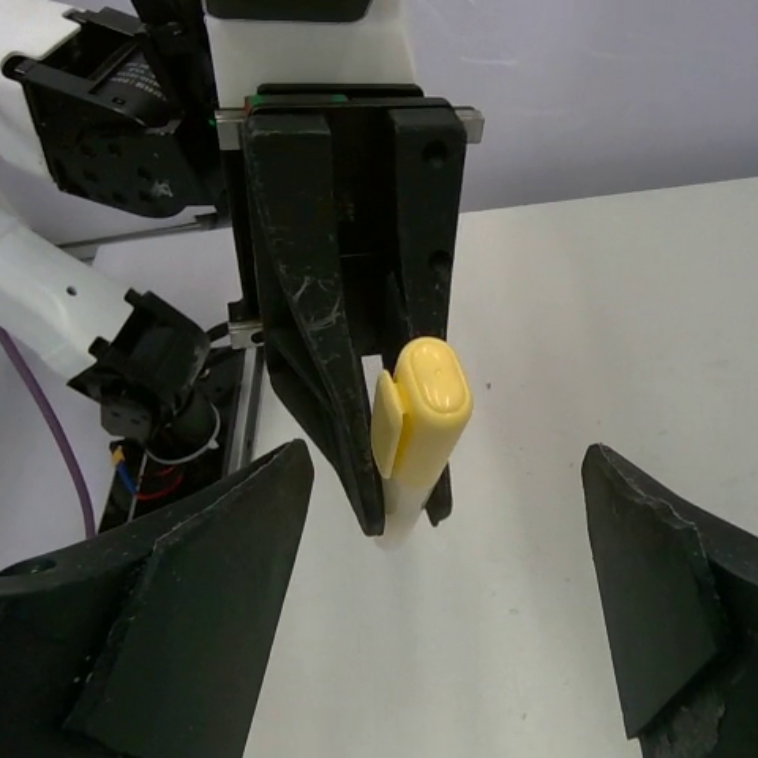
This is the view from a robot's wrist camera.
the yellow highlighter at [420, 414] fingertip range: 1.9 cm
